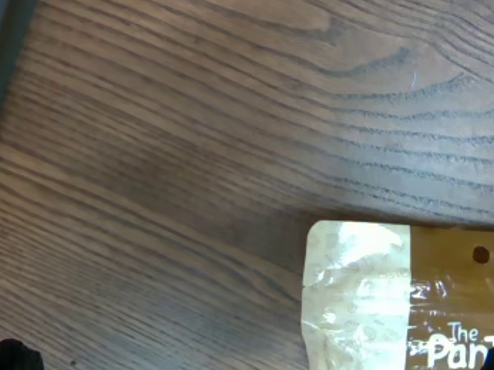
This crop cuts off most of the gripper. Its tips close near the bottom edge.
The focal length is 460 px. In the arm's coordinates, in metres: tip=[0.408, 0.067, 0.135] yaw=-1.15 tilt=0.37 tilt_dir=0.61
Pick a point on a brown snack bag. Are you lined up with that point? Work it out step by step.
Brown snack bag: at (424, 295)
Where the gripper would land: (271, 245)
Gap right in the picture ≈ 0.064 m
Gap up in the picture ≈ -0.011 m
Picture right, in the arm's axes = (cos(yaw), sin(yaw)) = (cos(-1.15), sin(-1.15)) = (0.408, -0.913)
Picture up, in the arm's axes = (-sin(yaw), cos(yaw)) = (0.913, 0.408)
Move = gap right · picture right + gap up · picture up = 0.064 · (0.408, -0.913) + (-0.011) · (0.913, 0.408) = (0.016, -0.063) m
Target = tip + move = (0.408, 0.067) + (0.016, -0.063) = (0.424, 0.004) m
Length of the move = √(0.016² + (-0.063)²) = 0.065 m
Lined up (within 0.02 m)? 0.065 ≥ 0.02, so no
